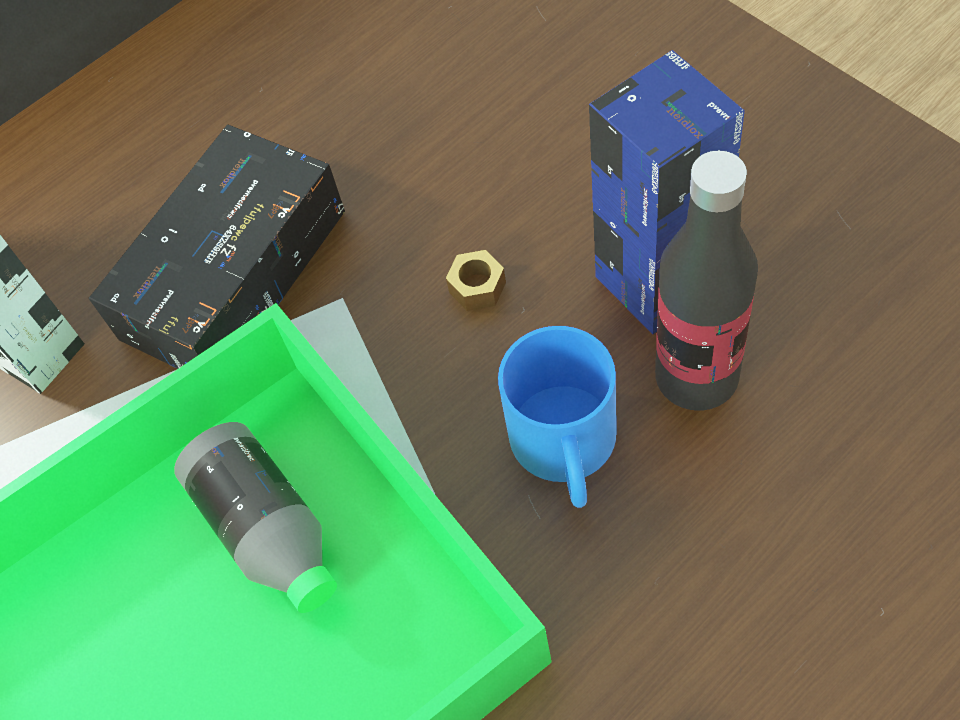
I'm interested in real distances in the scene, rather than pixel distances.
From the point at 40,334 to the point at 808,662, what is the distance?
0.58 m

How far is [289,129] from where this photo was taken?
1016 millimetres

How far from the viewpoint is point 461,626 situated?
2.565 feet

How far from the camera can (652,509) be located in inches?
31.96

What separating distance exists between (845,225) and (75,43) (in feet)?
2.45

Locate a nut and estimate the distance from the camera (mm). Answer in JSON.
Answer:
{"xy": [474, 267], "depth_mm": 914}

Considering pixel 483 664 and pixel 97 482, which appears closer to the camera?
pixel 483 664

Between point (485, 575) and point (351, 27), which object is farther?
point (351, 27)

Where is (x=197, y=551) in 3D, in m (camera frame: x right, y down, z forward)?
(-0.196, 0.133, 0.828)

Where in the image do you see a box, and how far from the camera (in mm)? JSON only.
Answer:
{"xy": [651, 171], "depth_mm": 722}

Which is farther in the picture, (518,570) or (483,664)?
(518,570)

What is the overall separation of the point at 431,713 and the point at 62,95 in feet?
2.21

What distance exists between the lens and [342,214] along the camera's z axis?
3.157 ft

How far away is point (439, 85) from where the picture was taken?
3.355ft

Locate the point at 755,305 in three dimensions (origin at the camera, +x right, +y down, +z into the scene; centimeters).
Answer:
(20.4, -4.0, 88.2)

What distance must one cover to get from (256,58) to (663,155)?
487 mm

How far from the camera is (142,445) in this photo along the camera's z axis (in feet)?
2.75

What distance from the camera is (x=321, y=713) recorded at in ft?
2.50

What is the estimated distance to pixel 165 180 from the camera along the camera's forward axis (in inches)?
39.47
